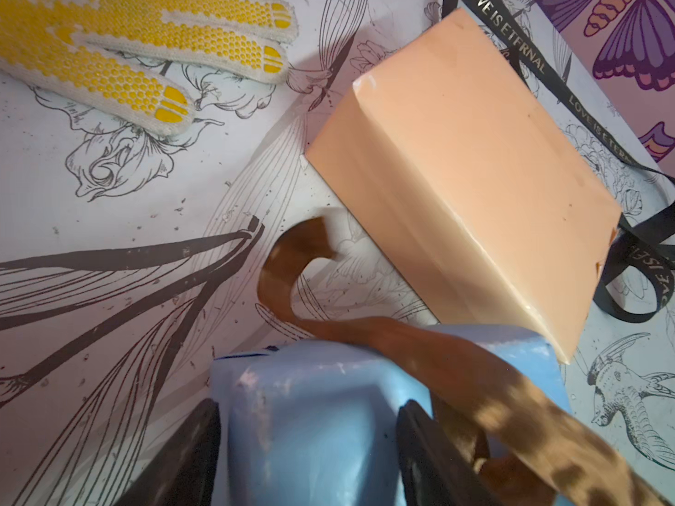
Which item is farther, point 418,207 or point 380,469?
point 418,207

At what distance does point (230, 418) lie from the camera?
82 mm

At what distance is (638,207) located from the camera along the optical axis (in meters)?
0.37

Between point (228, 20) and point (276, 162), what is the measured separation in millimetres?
94

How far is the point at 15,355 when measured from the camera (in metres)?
0.12

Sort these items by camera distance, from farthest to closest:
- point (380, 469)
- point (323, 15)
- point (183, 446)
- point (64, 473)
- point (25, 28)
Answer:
point (323, 15) → point (25, 28) → point (64, 473) → point (380, 469) → point (183, 446)

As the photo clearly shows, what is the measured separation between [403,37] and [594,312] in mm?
278

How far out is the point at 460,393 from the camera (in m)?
0.09

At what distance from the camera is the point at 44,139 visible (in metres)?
0.14

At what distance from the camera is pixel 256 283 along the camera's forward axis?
0.17 m

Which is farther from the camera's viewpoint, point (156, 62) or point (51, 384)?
point (156, 62)

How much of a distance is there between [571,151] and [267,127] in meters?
0.20

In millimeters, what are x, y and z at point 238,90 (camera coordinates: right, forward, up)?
(-63, 190, 97)

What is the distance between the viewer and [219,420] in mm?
82

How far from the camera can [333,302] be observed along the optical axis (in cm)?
18.4

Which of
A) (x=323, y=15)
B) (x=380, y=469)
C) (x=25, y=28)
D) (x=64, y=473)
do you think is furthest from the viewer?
(x=323, y=15)

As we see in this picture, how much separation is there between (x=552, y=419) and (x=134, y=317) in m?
0.16

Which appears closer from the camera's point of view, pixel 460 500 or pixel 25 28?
pixel 460 500

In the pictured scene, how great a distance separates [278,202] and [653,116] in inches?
20.60

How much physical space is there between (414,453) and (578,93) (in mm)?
453

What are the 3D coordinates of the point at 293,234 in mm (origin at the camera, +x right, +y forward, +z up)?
(-27, 183, 11)

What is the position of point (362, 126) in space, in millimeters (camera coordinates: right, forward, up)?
(11, 154, 59)

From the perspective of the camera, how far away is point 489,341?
13.0cm
